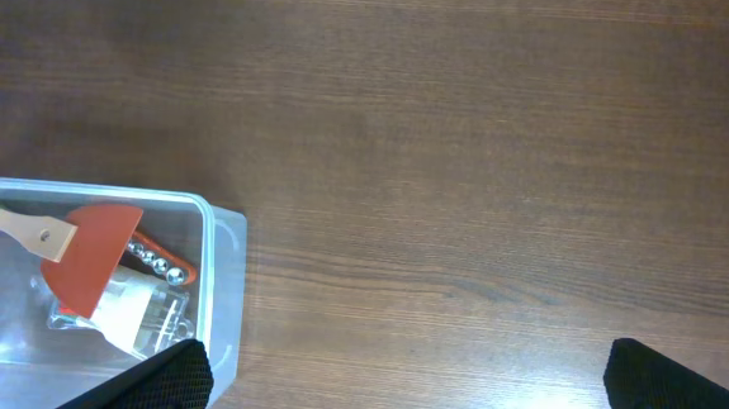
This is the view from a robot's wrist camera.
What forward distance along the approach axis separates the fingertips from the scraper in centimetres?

23.5 centimetres.

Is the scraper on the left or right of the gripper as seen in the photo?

Left.

